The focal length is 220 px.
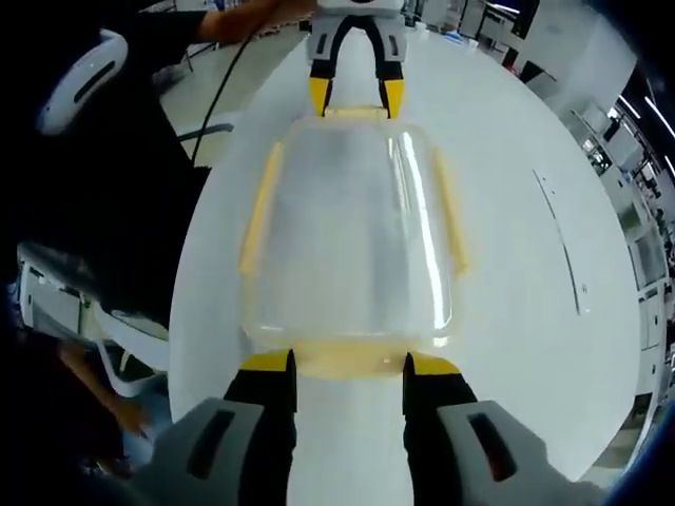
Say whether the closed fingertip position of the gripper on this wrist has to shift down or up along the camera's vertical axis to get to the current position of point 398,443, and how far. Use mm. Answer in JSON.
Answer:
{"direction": "down", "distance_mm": 122}

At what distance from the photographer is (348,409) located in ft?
0.55

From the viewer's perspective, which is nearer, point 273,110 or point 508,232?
point 508,232

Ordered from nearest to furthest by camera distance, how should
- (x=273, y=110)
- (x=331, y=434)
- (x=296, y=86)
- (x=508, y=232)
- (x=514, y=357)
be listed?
(x=331, y=434), (x=514, y=357), (x=508, y=232), (x=273, y=110), (x=296, y=86)

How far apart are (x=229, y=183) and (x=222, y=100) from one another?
178.9cm

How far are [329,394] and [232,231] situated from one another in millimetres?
199

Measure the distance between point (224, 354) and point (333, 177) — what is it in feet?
0.73

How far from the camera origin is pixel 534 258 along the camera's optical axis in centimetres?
23.8

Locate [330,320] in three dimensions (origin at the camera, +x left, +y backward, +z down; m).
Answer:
(0.017, -0.193, 0.057)

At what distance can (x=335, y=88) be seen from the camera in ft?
1.18

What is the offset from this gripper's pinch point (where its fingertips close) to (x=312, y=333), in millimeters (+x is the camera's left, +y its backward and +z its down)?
(44, -60, 12)

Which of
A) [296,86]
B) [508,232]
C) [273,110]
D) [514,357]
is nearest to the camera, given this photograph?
[514,357]

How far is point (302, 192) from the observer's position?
236 millimetres

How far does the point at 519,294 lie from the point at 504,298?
29 millimetres

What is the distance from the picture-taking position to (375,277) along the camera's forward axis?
209 mm

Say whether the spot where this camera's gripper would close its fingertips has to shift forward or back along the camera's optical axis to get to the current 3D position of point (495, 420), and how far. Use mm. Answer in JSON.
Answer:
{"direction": "back", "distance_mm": 83}

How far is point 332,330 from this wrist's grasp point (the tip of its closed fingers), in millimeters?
69

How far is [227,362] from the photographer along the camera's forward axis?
176mm

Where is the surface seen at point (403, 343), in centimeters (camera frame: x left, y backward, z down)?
(-4.9, -18.8, 7.8)

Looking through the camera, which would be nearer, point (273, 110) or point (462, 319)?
point (462, 319)

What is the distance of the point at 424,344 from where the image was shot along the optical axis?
0.624 ft

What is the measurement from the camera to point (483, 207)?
0.858ft

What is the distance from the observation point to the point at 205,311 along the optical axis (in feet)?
0.63

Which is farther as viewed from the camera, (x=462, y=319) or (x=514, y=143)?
(x=514, y=143)

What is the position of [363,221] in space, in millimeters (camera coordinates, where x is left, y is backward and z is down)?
(-14, -231, -37)

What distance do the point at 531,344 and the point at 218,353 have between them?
0.36 m
